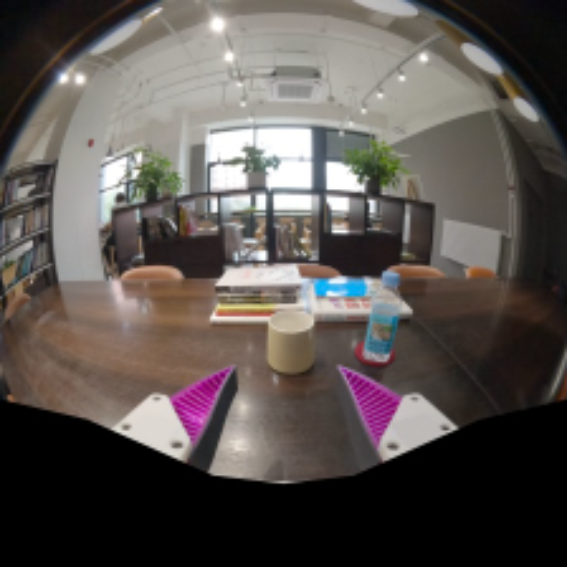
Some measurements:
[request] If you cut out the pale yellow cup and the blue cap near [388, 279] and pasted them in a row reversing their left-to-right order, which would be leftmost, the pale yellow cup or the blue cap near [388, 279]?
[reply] the blue cap
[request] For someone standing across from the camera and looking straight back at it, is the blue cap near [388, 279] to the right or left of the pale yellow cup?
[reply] left
